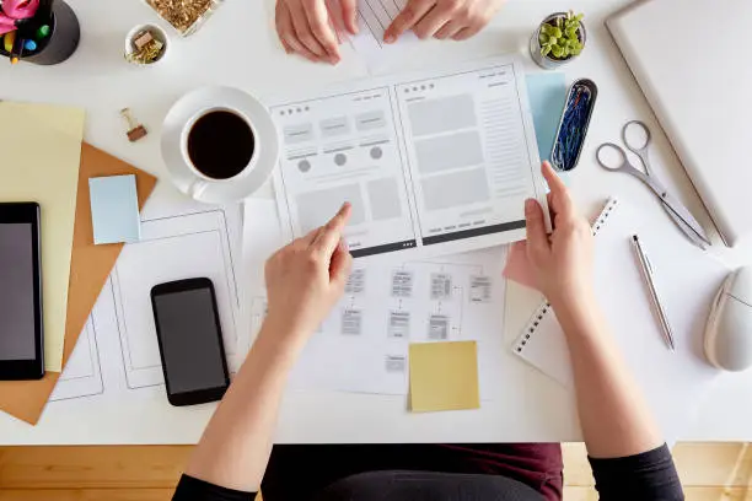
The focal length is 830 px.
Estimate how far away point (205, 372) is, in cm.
90.1
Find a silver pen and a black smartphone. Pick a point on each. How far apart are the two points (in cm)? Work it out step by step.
Silver pen: at (653, 291), depth: about 91.9 cm
Black smartphone: at (189, 341), depth: about 90.2 cm
Difference in the image plane: about 50.9 cm
Depth difference = 91.9 - 90.2 = 1.7 cm
Straight-line distance = sqrt(difference in the image plane^2 + depth difference^2) = sqrt(50.9^2 + 1.7^2) = 50.9 cm
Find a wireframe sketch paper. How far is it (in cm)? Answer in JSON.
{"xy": [413, 159], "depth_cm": 91.2}
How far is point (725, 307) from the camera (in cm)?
90.3
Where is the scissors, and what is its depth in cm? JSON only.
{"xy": [649, 177], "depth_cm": 92.4}
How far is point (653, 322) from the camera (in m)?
0.92
